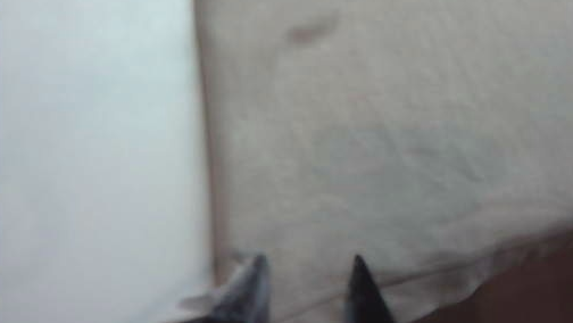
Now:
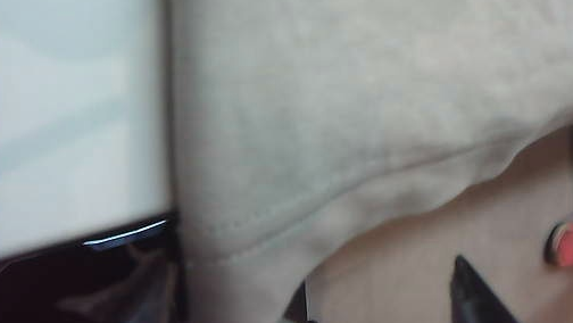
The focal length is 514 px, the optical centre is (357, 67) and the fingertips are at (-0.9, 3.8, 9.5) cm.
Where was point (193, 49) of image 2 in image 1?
[224, 221]
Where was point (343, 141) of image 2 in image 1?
[316, 269]
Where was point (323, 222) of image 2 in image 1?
[308, 321]
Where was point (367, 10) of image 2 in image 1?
[328, 189]
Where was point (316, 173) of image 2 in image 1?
[300, 289]
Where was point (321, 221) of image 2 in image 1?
[306, 320]
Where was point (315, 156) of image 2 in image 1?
[297, 278]
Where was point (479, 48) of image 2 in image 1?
[414, 204]
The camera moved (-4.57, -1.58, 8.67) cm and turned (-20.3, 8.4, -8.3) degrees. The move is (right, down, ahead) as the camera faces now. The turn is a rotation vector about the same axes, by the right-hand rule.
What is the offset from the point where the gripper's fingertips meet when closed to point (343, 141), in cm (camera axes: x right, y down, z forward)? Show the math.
In image 1: (316, 269)
Lens distortion: small
Corrected for the turn = (316, 269) rotated by (20.3, -8.4, 8.3) degrees = (229, 67)
Shift in x = 229 - 343 = -114 px
Pixels from centre = 229 - 357 = -128 px
Depth = (focal length · move right - pixels from centre · move ahead) / shift = (514 · (-4.57) - (-128) · 8.67) / (-114) = (-2348.98 - (-1109.76)) / (-114) = -1239.22 / (-114) = 10.9 cm
Right of the camera = (x - centre x) · depth / focal length = (343 - 357) · 10.9 / 514 = -0.3 cm
Down from the camera = (y - centre y) · depth / focal length = (141 - 67) · 10.9 / 514 = 1.6 cm
Offset = (right, down, depth) - fingertips = (-0.3, 1.6, 10.9) - (-0.9, 3.8, 9.5) = (0.6, -2.2, 1.4) cm
Is that point where the fingertips would close? no
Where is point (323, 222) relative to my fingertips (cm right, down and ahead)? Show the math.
In image 1: (308, 321)
Lens distortion: small
Corrected for the turn = (308, 321) rotated by (20.3, -8.4, 8.3) degrees = (217, 111)
Shift in y = 111 - 222 = -111 px
Pixels from centre = 111 - 67 = 44 px
Depth = (focal length · move down - pixels from centre · move ahead) / shift = (514 · (-1.58) - 44 · 8.67) / (-111) = (-812.12 - 381.48) / (-111) = -1193.6 / (-111) = 10.8 cm
Right of the camera = (x - centre x) · depth / focal length = (323 - 357) · 10.8 / 514 = -0.7 cm
Down from the camera = (y - centre y) · depth / focal length = (222 - 67) · 10.8 / 514 = 3.3 cm
Offset = (right, down, depth) - fingertips = (-0.7, 3.3, 10.8) - (-0.9, 3.8, 9.5) = (0.2, -0.5, 1.3) cm
Is that point where the fingertips would close? maybe
